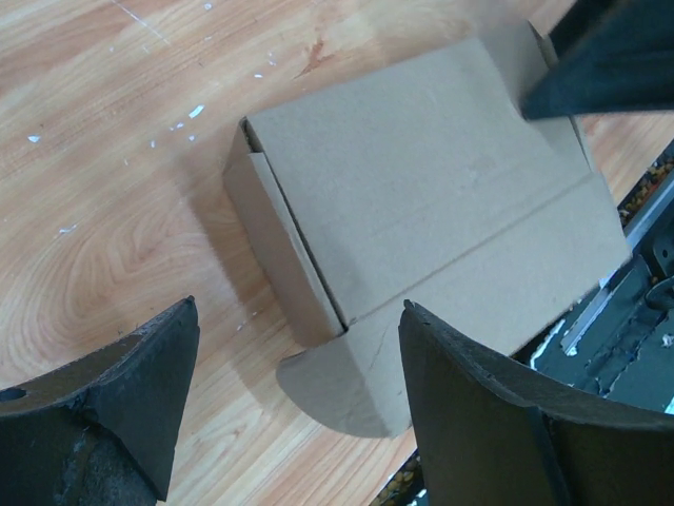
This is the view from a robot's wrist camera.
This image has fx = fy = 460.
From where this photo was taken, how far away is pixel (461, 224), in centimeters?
approx. 20.7 centimeters
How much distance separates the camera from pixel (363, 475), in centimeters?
approx. 23.7 centimeters
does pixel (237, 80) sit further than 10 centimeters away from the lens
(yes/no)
yes
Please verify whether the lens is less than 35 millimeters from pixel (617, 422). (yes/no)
no
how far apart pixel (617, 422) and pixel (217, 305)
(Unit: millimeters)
approx. 175 millimeters
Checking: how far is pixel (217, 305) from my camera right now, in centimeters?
approx. 20.9 centimeters
